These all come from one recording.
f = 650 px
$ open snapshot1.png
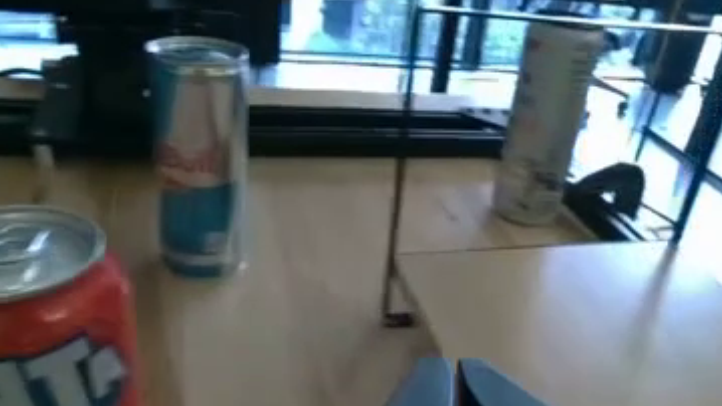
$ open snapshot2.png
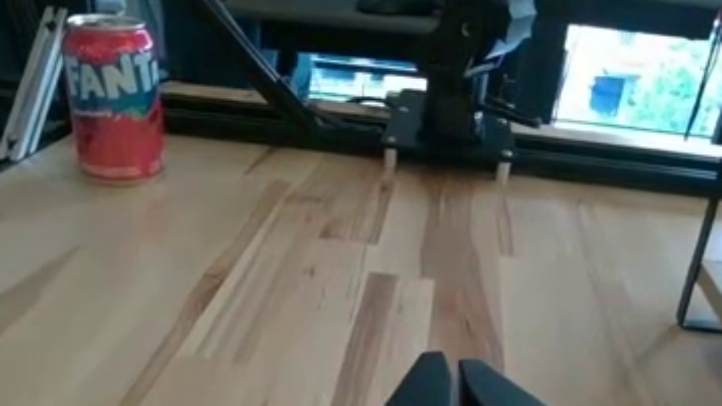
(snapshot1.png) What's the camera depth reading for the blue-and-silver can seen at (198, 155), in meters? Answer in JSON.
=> {"result_m": 0.362}
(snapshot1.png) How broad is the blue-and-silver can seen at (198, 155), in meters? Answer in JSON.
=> {"result_m": 0.050}
